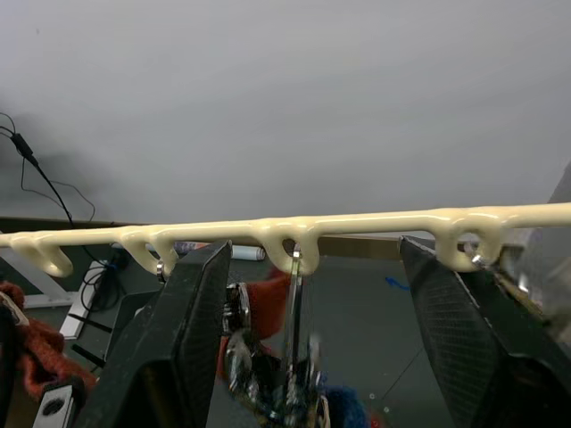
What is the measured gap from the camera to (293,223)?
100mm

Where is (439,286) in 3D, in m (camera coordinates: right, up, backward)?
(0.036, -0.018, -0.082)

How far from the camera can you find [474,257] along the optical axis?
0.08m

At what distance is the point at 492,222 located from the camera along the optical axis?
2.97 inches

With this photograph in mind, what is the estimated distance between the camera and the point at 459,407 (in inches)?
2.79

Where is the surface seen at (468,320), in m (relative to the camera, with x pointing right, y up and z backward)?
(0.036, -0.021, -0.068)

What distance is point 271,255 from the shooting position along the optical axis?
0.10 m

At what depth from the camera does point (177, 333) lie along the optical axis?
6.2 centimetres

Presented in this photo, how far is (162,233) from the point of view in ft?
0.36

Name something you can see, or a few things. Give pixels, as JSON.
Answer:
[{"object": "clip", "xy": [293, 356]}, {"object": "hanger bar", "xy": [295, 228]}]

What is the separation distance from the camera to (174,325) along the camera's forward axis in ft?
0.21
